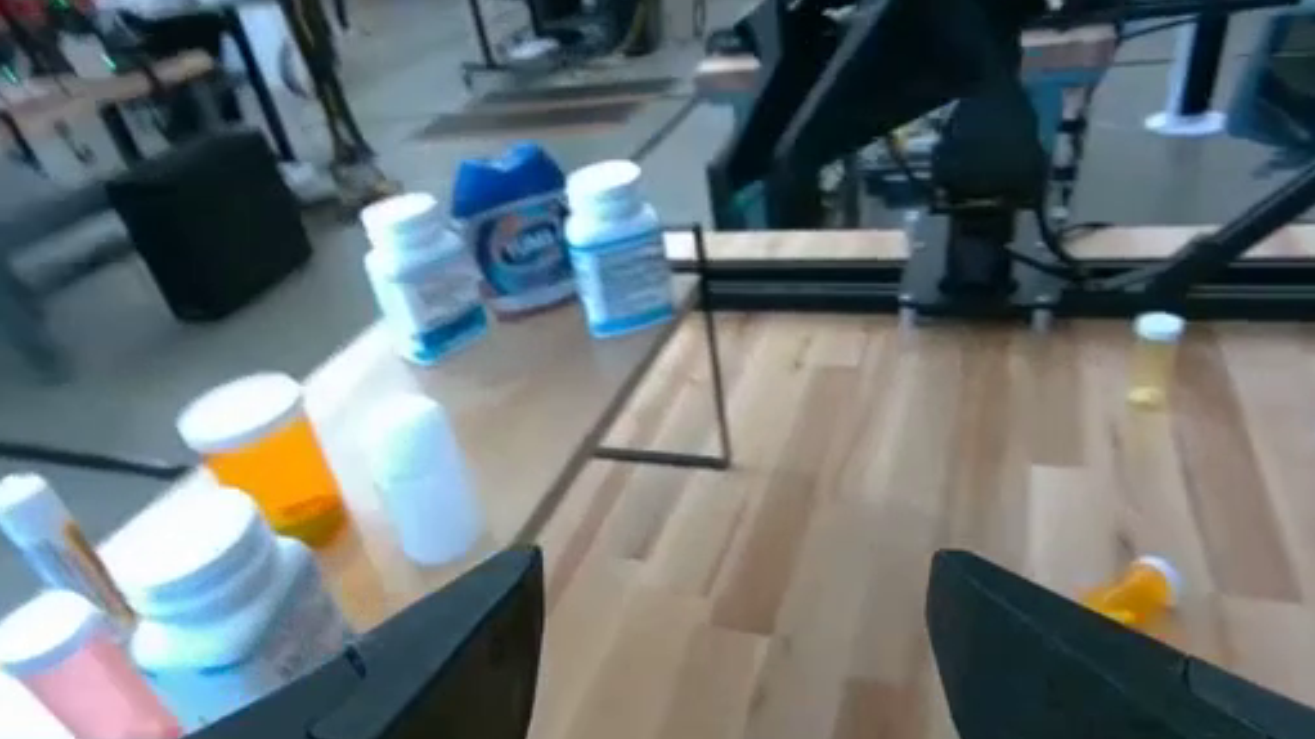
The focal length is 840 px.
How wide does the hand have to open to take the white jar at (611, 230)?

About 49 millimetres

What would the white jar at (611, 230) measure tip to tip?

About 90 millimetres

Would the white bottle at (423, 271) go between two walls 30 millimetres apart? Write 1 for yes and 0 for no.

0

